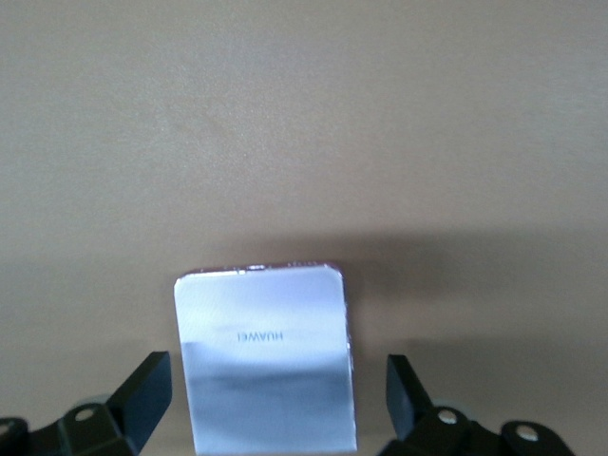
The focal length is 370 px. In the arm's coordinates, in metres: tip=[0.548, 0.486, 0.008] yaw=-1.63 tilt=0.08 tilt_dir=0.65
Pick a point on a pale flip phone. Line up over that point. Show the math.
Pale flip phone: pixel (265, 356)
Spot straight below the gripper: (282, 363)
Gap right in the picture: about -0.005 m
Gap up in the picture: about 0.008 m
Picture right, in the arm's axes = (cos(yaw), sin(yaw)) = (cos(-1.63), sin(-1.63)) = (-0.059, -0.998)
Picture up, in the arm's axes = (-sin(yaw), cos(yaw)) = (0.998, -0.059)
Move = gap right * picture right + gap up * picture up = -0.005 * (-0.059, -0.998) + 0.008 * (0.998, -0.059) = (0.008, 0.005) m
New position = tip + move = (0.548, 0.486) + (0.008, 0.005) = (0.556, 0.491) m
Length of the move = sqrt(0.008^2 + 0.005^2) = 0.009 m
Lined up to begin with (within 0.02 m)? 0.009 < 0.02, so yes
